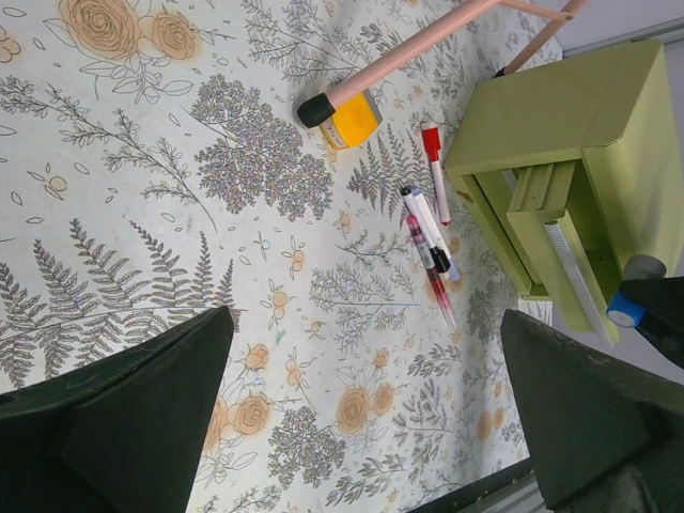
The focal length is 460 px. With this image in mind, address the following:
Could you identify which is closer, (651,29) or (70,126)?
(70,126)

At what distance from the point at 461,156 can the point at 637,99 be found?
17.3cm

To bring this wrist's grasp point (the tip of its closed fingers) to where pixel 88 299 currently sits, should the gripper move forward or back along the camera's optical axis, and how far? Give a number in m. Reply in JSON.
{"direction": "forward", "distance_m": 0.101}

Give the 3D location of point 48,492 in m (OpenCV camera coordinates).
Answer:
(-0.042, 0.034, 0.068)

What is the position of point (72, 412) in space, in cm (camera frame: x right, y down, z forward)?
(-4.2, 2.4, 7.3)

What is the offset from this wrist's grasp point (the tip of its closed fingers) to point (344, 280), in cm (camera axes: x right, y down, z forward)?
(-0.4, 0.0, 24.3)

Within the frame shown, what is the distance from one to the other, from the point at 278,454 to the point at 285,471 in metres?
0.02

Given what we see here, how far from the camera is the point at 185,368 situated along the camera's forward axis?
0.11m

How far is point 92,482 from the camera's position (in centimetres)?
7.8

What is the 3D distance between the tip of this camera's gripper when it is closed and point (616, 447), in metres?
0.08

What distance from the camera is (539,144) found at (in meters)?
0.44

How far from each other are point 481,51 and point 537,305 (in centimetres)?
38.5

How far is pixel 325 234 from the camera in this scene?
1.234 ft

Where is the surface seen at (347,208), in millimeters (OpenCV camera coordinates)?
(6, -41, 395)

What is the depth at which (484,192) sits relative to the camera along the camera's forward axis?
0.53 m

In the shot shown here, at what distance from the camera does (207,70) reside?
11.91 inches

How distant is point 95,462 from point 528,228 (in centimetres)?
42.3

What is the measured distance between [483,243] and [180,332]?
510 mm

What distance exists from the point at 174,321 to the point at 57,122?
0.404ft

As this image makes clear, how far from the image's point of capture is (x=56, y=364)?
23.9 centimetres

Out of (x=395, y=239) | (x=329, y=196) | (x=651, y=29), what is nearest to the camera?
(x=329, y=196)

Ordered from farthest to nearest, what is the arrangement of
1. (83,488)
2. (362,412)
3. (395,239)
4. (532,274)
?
(532,274), (395,239), (362,412), (83,488)

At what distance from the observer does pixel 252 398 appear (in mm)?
322

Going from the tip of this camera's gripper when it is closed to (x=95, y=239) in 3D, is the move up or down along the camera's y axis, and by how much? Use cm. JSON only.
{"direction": "up", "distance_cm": 2.9}

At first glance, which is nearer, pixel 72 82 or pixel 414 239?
pixel 72 82

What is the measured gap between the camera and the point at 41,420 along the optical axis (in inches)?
2.60

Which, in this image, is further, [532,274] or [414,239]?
[532,274]
